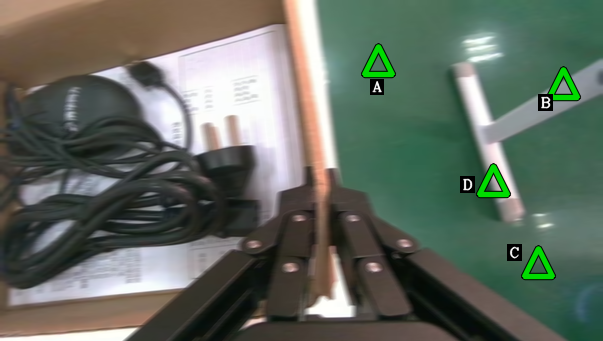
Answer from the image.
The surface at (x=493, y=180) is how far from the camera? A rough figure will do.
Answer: I'd estimate 876 millimetres.
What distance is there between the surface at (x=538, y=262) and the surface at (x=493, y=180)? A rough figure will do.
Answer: I'd say 260 millimetres.
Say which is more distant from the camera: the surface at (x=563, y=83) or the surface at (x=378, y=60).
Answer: The surface at (x=378, y=60) is further.
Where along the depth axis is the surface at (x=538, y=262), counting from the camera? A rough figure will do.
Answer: The depth is 862 millimetres.
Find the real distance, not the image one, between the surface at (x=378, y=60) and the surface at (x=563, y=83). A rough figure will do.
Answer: Approximately 479 millimetres.
